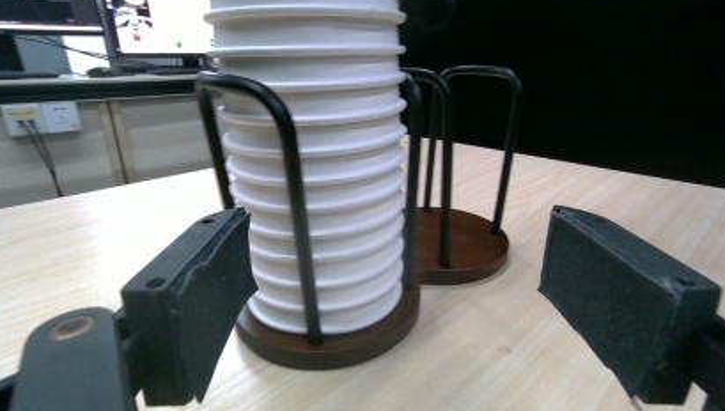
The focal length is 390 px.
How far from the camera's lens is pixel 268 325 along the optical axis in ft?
0.621

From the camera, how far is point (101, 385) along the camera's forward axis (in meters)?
0.049

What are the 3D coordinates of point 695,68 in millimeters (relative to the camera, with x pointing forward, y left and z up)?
(714, -620, 256)

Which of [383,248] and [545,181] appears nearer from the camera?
[383,248]

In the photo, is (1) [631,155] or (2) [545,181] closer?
(2) [545,181]

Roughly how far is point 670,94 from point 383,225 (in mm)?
856

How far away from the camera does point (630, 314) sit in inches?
2.76

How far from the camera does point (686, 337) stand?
0.206 ft

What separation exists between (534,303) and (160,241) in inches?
11.17

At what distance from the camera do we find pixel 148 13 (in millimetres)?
1501

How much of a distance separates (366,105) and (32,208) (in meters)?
0.415

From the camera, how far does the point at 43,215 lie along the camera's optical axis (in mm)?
368

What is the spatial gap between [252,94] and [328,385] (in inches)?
5.03

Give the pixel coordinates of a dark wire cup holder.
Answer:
(334, 341)

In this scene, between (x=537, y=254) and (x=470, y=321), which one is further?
(x=537, y=254)

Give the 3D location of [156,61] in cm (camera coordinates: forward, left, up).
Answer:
(157.9, 85.4, 60.0)

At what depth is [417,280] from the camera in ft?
0.760

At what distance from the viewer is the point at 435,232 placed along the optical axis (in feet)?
0.956
